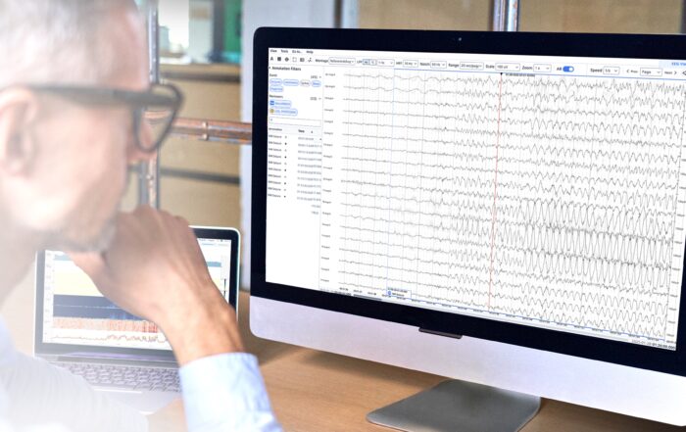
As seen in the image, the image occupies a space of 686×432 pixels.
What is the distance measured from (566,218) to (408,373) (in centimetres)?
29

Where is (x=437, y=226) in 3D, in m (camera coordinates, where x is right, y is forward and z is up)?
(0.09, 0.81, -0.01)

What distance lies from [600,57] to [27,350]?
53cm

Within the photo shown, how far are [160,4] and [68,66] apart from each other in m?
0.08

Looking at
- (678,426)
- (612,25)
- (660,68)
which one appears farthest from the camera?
(612,25)

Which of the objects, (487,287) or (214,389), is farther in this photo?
(487,287)

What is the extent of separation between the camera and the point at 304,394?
88 cm

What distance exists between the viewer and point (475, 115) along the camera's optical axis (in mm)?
774

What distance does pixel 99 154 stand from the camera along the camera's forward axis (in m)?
0.27

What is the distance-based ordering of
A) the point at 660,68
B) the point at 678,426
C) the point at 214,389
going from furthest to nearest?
1. the point at 678,426
2. the point at 660,68
3. the point at 214,389

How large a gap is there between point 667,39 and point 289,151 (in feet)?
1.23

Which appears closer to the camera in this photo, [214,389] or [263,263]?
[214,389]

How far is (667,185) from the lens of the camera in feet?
2.31

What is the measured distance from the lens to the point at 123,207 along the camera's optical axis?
30 centimetres

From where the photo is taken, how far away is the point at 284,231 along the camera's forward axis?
35.4 inches

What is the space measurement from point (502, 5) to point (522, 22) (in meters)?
0.57

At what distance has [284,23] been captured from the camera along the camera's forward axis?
3.13ft

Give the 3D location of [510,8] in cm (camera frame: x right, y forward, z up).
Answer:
(21, 107, 26)

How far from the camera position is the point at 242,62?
0.43 m

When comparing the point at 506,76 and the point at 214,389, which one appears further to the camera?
the point at 506,76

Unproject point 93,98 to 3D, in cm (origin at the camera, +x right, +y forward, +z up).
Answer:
(-8, 27, 4)

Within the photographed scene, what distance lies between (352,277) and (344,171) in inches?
4.1

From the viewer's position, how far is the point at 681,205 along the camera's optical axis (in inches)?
27.6
